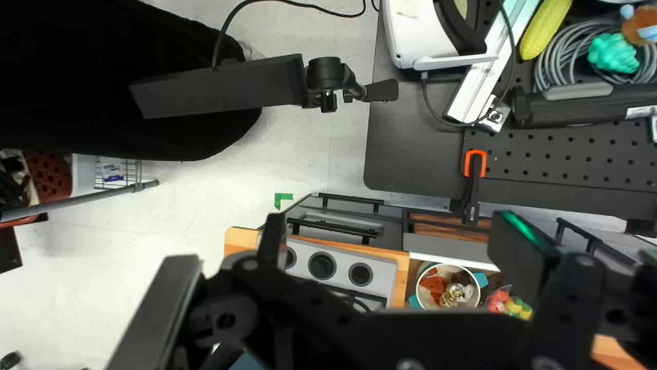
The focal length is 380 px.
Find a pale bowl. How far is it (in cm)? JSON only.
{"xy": [456, 269], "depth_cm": 81.4}
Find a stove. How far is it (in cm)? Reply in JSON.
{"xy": [341, 280], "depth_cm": 78.7}
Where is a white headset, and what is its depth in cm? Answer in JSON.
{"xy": [426, 30], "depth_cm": 50.6}
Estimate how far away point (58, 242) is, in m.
1.712
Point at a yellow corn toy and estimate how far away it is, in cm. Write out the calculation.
Location: (545, 29)
Endpoints: (531, 20), (554, 34)
Apparent size = sqrt((554 - 531)^2 + (34 - 20)^2) = 27 px
Physical size ≈ 3.4 cm
Distance from the camera = focal length * physical size / apparent size = 380 * 3.4 / 27 = 47.9 cm
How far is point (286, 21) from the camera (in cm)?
133.1
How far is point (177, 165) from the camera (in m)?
1.503
